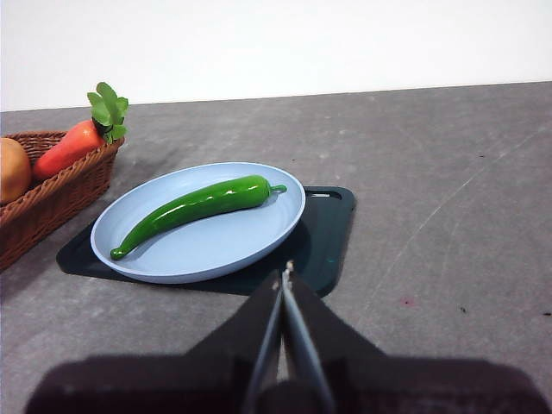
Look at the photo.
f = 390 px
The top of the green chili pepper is 3.5 cm above the tabletop.
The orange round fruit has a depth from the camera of 44.5 cm.
